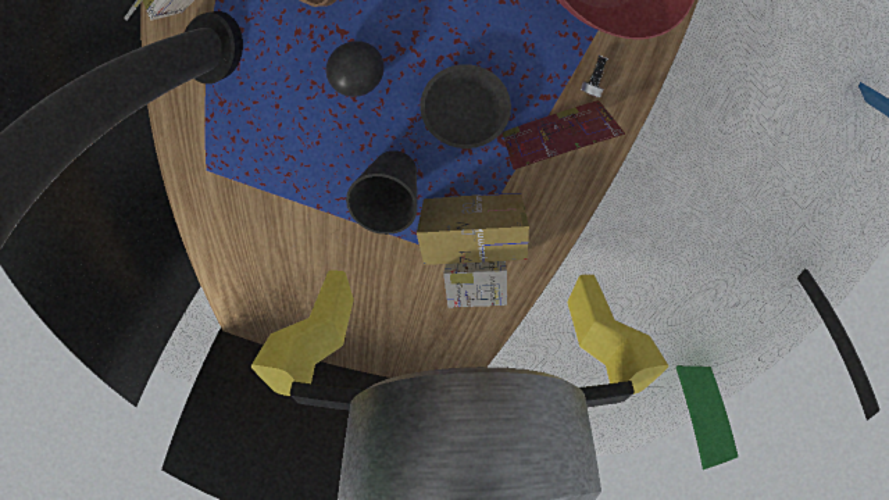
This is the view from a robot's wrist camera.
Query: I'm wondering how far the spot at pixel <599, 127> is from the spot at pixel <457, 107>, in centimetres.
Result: 15
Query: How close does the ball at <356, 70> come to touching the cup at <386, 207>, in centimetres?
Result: 7
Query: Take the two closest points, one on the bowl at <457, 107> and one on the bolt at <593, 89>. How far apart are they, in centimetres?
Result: 8
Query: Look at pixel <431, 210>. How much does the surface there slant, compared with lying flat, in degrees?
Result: 90
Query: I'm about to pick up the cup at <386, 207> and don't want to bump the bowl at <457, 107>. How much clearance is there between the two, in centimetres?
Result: 4
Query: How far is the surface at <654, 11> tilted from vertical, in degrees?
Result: 22
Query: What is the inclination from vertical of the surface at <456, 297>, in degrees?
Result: 76
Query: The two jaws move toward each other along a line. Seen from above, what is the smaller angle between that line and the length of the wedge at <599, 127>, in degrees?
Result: 27
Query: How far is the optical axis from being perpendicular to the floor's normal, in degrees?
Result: 48
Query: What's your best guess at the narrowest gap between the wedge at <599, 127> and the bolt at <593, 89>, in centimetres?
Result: 1
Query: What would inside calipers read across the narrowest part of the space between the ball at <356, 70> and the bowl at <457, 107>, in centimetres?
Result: 4
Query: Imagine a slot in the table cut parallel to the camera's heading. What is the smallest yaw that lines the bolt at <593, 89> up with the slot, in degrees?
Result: 6
